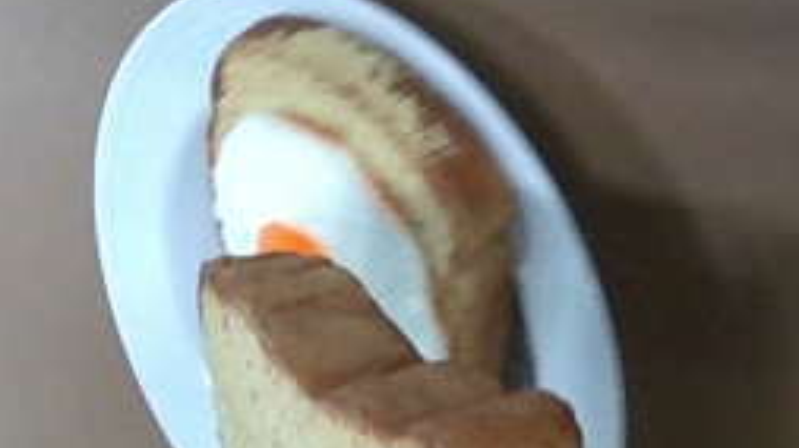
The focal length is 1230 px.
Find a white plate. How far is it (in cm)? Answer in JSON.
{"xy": [153, 190], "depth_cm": 41.0}
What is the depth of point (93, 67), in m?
0.457
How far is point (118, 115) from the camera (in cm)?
39.8
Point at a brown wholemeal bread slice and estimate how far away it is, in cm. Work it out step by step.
Position in the image: (301, 70)
Edges: (227, 46), (513, 280)
Size in the image = sqrt((513 - 227)**2 + (280 - 46)**2) = 370 px
Physical size ~ 10.1 cm
Depth = focal length * physical size / size in the image = 1230 * 10.1 / 370 = 33.6 cm
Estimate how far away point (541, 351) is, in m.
0.325
